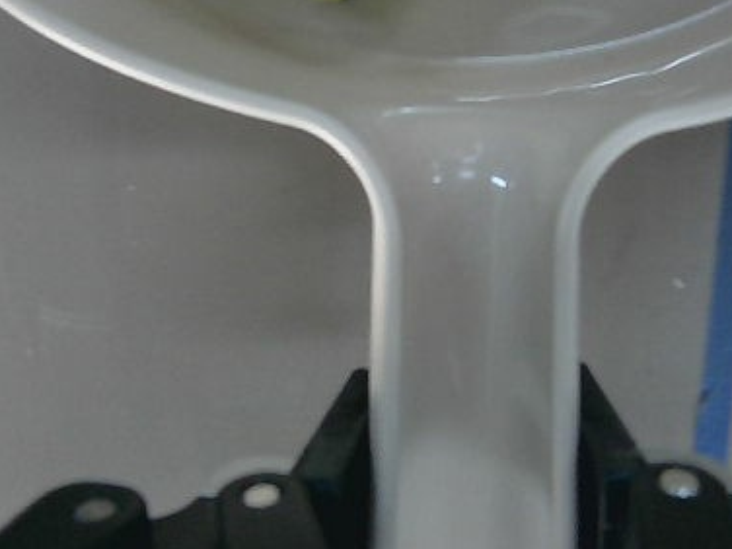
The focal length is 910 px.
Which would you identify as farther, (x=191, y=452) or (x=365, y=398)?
(x=191, y=452)

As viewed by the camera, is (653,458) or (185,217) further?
(185,217)

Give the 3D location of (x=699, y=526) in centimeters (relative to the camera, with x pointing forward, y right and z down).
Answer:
(9.7, 3.5, 2.7)

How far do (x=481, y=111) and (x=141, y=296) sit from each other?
137mm

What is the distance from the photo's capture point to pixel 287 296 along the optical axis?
0.252 meters

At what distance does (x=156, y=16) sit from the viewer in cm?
17.1

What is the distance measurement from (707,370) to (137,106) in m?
0.172

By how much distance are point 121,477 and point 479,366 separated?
16.9 cm

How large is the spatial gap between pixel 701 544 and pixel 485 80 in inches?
3.79

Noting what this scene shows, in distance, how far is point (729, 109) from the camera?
13.5 centimetres

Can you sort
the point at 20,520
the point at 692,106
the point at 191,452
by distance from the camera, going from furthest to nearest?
the point at 191,452, the point at 692,106, the point at 20,520

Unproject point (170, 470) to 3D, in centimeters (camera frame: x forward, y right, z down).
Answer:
(27.4, -5.7, 5.7)

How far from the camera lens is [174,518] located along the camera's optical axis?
11.4 centimetres

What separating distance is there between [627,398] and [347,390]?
5.57 inches

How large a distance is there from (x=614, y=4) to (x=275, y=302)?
12.0 cm

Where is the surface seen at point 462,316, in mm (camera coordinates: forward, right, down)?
(140, 15, 6)

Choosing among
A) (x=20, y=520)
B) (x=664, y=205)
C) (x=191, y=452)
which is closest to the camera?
(x=20, y=520)

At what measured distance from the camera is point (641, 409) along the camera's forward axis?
26.2 centimetres

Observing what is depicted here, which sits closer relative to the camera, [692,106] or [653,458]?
[653,458]

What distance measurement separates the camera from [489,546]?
0.440 feet

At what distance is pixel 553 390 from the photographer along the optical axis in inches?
5.30

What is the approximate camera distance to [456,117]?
0.146 m

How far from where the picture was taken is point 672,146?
0.232 m
